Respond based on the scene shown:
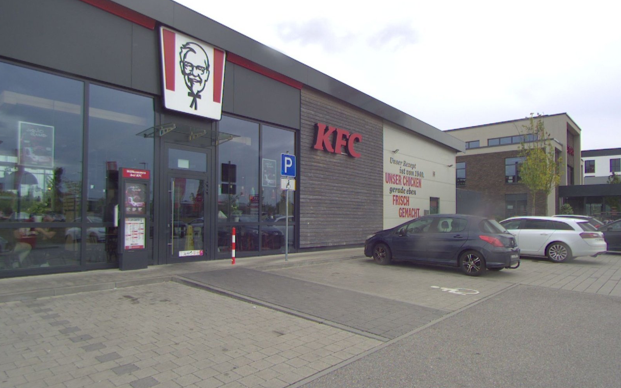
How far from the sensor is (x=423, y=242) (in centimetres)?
1038

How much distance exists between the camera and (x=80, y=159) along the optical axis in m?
8.22

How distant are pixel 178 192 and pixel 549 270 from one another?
37.1m

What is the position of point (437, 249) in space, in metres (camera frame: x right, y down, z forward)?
(3.30, 1.40, 10.13)

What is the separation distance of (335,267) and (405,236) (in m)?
2.36

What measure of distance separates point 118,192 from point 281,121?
5872mm

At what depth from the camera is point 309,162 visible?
1374 cm

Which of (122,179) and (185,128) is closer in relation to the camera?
(122,179)

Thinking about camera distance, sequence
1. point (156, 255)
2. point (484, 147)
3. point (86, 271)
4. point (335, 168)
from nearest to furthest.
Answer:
point (86, 271), point (156, 255), point (335, 168), point (484, 147)

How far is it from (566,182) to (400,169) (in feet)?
69.4

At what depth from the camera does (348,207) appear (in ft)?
51.0

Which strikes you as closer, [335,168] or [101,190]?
[101,190]

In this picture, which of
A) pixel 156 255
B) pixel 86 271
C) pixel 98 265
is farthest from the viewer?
pixel 156 255

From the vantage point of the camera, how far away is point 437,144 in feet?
73.8

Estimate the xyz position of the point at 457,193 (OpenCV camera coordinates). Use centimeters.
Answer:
(927, -2, 2453)

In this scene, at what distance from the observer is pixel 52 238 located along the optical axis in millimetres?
31955

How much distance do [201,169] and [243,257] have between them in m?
2.60

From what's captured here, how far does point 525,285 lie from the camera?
309 inches

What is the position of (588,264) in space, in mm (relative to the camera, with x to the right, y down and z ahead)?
(8077, 1992, 11398)

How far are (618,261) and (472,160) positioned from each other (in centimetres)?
2232

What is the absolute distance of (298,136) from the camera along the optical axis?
13.4m

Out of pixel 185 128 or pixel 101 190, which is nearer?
pixel 101 190

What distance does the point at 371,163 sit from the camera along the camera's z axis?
55.1 feet
